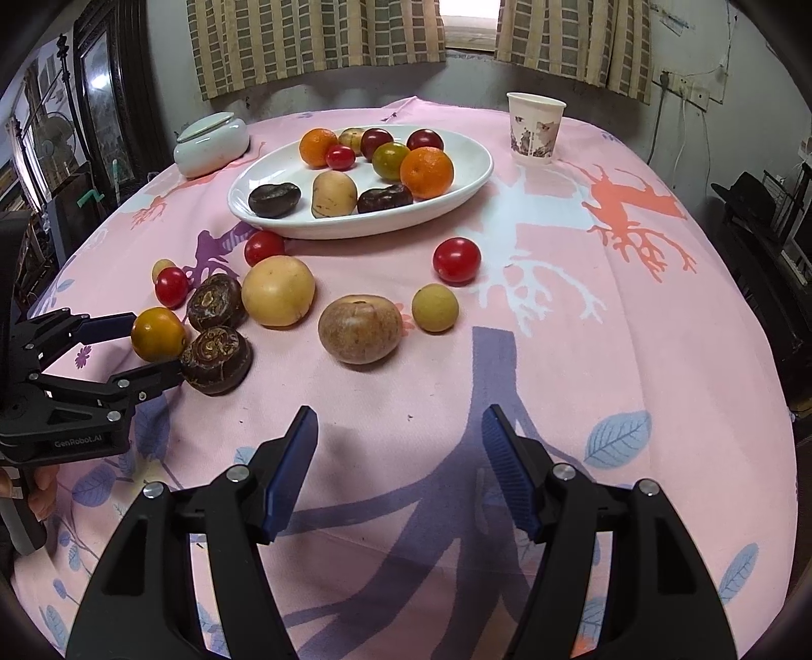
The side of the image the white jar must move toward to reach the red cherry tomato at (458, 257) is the right.
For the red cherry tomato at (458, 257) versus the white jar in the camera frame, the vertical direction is down.
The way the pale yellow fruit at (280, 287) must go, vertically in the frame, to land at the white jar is up.
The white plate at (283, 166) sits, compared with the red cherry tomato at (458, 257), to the left in the photo.
